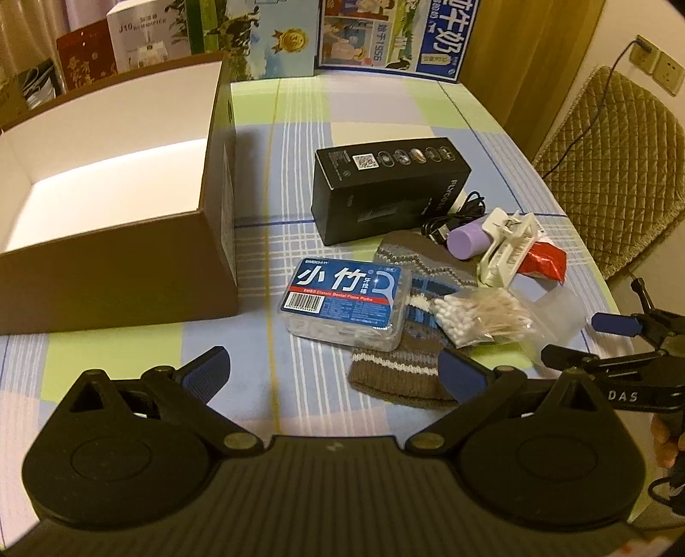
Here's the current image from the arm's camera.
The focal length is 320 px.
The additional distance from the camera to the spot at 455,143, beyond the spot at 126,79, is 15.0 cm.
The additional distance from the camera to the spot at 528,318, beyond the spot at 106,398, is 14.9 cm.
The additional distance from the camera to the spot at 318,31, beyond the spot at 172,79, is 14.8 cm.
